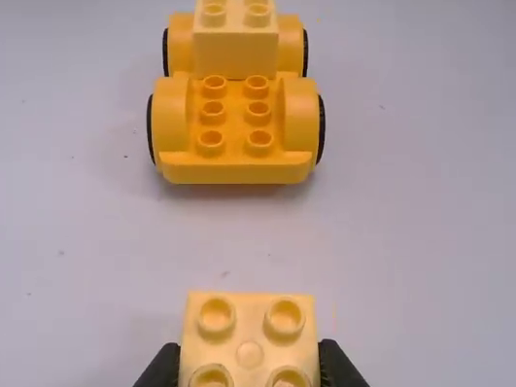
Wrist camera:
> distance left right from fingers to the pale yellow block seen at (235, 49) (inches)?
0.2 to the left
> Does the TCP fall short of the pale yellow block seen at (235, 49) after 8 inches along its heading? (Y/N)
N
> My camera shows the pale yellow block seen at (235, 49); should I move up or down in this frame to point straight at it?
up
